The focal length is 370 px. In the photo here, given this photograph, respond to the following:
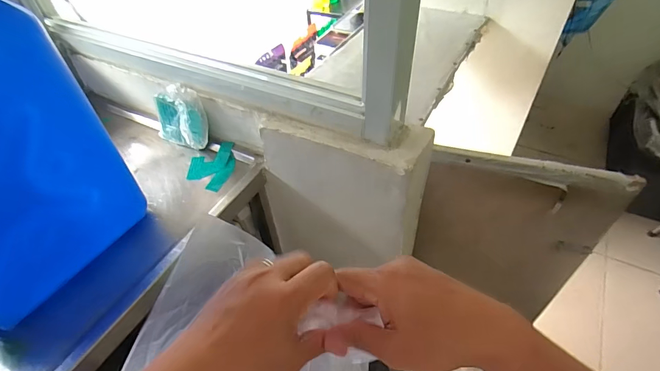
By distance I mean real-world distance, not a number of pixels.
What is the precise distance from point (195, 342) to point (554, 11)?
124.3 cm

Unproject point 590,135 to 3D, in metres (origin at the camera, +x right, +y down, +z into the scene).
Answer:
(1.456, -0.281, 2.080)

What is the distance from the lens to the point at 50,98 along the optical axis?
48.2 centimetres

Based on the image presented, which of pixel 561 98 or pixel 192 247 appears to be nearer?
pixel 192 247

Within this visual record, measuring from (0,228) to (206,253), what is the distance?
291mm

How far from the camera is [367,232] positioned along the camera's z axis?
2.547 feet

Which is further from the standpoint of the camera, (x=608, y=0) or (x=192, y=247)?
(x=608, y=0)

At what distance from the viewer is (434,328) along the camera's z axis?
0.823 ft

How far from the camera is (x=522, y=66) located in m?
1.200

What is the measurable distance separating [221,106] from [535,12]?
0.949 meters

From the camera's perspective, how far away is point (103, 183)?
1.938 feet

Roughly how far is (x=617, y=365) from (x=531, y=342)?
4.739 ft

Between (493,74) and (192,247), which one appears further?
(493,74)

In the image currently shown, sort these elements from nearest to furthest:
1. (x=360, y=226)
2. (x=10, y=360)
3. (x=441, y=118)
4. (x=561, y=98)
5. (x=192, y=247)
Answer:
1. (x=192, y=247)
2. (x=10, y=360)
3. (x=360, y=226)
4. (x=441, y=118)
5. (x=561, y=98)

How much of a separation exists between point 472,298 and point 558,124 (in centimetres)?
227.3

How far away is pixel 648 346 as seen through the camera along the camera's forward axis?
133.1 centimetres

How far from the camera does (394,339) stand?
26.1cm

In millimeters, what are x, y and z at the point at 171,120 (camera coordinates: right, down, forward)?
(-347, -143, 812)

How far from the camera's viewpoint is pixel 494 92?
51.27 inches

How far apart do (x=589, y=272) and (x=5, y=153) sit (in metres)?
1.885

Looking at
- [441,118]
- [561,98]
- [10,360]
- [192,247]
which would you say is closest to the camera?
[192,247]

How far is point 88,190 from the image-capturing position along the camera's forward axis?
56.5 centimetres

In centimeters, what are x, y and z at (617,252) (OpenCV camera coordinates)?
(133.6, 31.3, 173.0)
